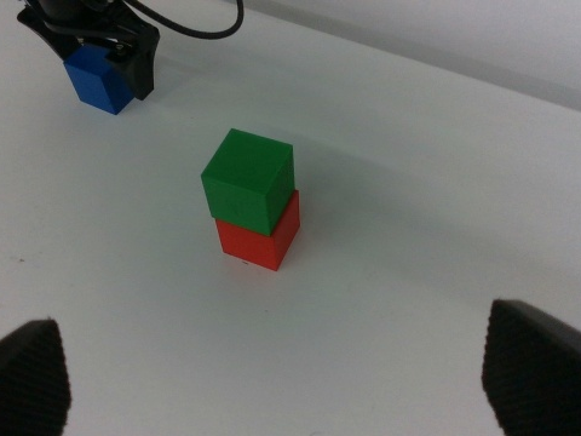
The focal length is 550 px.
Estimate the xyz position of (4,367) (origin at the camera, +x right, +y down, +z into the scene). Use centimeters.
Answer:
(-5.0, 2.6, 9.3)

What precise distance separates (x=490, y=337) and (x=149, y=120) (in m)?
0.475

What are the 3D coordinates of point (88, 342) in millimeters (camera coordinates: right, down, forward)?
(-155, 96, 415)

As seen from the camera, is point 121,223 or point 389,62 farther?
point 389,62

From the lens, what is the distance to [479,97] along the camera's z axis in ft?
1.808

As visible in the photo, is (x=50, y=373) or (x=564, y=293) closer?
(x=50, y=373)

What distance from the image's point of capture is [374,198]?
483 mm

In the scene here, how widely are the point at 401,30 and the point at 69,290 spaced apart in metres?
0.467

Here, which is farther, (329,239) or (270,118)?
(270,118)

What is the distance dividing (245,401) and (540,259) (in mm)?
256

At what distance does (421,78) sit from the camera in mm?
567

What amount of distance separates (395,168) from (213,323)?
0.704 feet

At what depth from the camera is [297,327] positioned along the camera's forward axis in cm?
41.8

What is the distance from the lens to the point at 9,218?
0.479 meters

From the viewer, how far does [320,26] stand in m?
0.682

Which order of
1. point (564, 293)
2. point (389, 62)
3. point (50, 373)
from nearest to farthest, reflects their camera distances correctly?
point (50, 373)
point (564, 293)
point (389, 62)

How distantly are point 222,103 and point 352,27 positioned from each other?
22.2cm

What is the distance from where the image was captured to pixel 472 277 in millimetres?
439

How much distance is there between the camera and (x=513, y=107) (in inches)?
21.38

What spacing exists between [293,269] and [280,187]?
83mm

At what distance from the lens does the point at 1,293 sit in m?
0.439

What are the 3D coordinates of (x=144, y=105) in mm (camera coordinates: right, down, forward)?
(-149, -114, 551)

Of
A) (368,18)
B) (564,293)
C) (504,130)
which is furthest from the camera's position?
(368,18)
